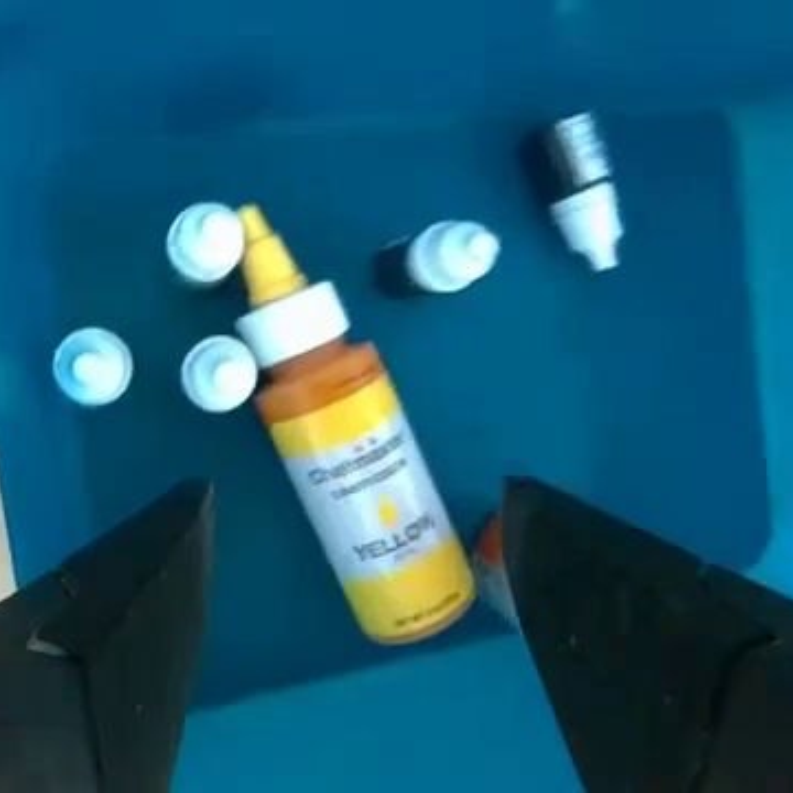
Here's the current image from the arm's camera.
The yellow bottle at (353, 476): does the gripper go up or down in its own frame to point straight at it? It's down.
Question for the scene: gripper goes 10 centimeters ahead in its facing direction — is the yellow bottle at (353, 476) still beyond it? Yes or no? No
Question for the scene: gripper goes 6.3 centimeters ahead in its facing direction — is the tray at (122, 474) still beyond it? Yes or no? Yes
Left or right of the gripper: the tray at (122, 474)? I'm going with left.
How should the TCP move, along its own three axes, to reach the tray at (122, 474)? The gripper should go 6.3 centimeters left, 3.8 centimeters down and 8.7 centimeters forward.
